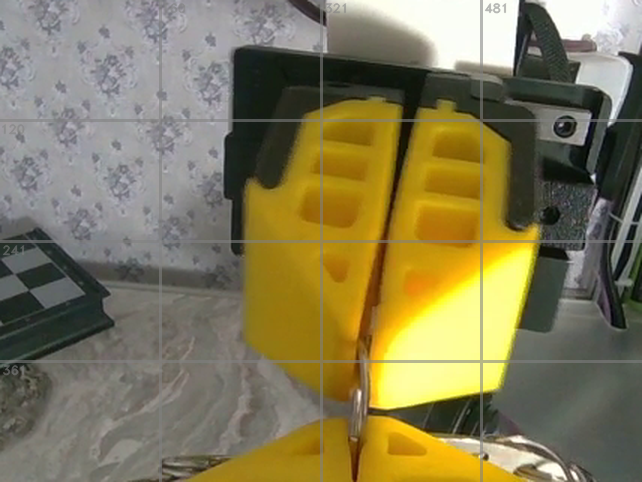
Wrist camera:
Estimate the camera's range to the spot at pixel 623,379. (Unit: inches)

23.6 in

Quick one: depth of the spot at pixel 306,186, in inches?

4.2 in

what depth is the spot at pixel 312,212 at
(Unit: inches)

4.2 in

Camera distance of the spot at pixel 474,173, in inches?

4.4 in

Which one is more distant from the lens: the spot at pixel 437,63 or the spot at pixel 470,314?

The spot at pixel 437,63

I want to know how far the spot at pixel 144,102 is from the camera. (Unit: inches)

26.5 in

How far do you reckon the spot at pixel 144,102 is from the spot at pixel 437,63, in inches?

22.5 in

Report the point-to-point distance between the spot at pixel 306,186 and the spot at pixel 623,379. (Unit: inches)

23.8 in

